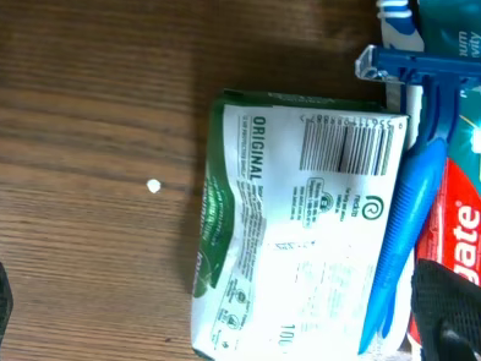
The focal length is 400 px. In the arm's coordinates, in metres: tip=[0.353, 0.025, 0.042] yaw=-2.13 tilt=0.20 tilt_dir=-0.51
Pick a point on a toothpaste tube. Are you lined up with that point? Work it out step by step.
Toothpaste tube: at (477, 6)
Where the gripper would land: (202, 219)
Gap right in the picture ≈ 0.084 m
Gap up in the picture ≈ 0.068 m
Picture right, in the arm's axes = (cos(yaw), sin(yaw)) = (cos(-2.13), sin(-2.13)) = (-0.531, -0.848)
Picture up, in the arm's axes = (-sin(yaw), cos(yaw)) = (0.848, -0.531)
Move = gap right · picture right + gap up · picture up = 0.084 · (-0.531, -0.848) + 0.068 · (0.848, -0.531) = (0.013, -0.107) m
Target = tip + move = (0.353, 0.025) + (0.013, -0.107) = (0.366, -0.082) m
Distance to move = √(0.013² + (-0.107)²) = 0.108 m
Lined up (within 0.02 m)? 0.108 ≥ 0.02, so no
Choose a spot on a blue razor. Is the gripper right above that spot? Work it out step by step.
Blue razor: at (447, 75)
Where the gripper would land: (202, 219)
Gap right in the picture ≈ 0.068 m
Gap up in the picture ≈ 0.048 m
Picture right, in the arm's axes = (cos(yaw), sin(yaw)) = (cos(-2.13), sin(-2.13)) = (-0.531, -0.848)
Picture up, in the arm's axes = (-sin(yaw), cos(yaw)) = (0.848, -0.531)
Move = gap right · picture right + gap up · picture up = 0.068 · (-0.531, -0.848) + 0.048 · (0.848, -0.531) = (0.005, -0.083) m
Target = tip + move = (0.353, 0.025) + (0.005, -0.083) = (0.358, -0.058) m
Distance to move = √(0.005² + (-0.083)²) = 0.083 m
Lined up (within 0.02 m)? 0.083 ≥ 0.02, so no
